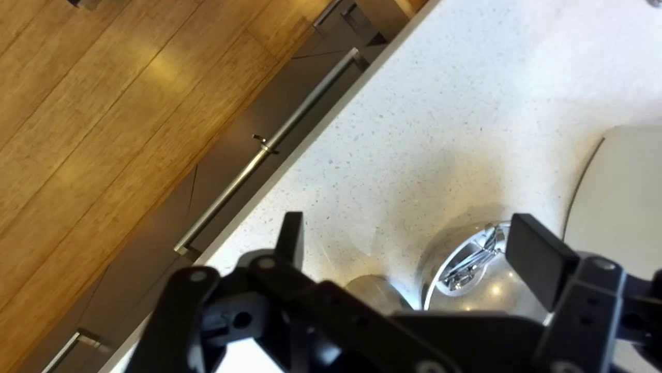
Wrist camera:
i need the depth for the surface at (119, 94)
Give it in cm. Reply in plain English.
Along the camera's viewing axis, the surface at (119, 94) is 116.5 cm out.
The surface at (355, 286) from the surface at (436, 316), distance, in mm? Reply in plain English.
In the real scene, the surface at (355, 286) and the surface at (436, 316) are separated by 369 mm, point to point.
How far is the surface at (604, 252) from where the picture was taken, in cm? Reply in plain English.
The distance between the lens and the surface at (604, 252) is 48.9 cm.
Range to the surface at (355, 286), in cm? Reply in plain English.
The surface at (355, 286) lies at roughly 45.5 cm from the camera.
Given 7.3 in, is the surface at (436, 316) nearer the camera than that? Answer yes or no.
yes
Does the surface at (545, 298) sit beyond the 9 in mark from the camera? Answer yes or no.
no
